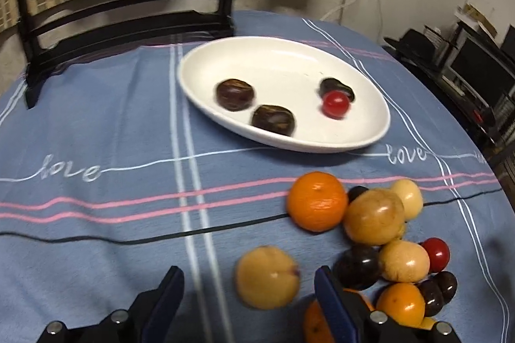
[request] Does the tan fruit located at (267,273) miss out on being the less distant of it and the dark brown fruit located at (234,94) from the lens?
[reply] No
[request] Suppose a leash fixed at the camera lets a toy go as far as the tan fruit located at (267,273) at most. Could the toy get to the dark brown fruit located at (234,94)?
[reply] No
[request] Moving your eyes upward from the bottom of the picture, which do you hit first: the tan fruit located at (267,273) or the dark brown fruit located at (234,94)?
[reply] The tan fruit
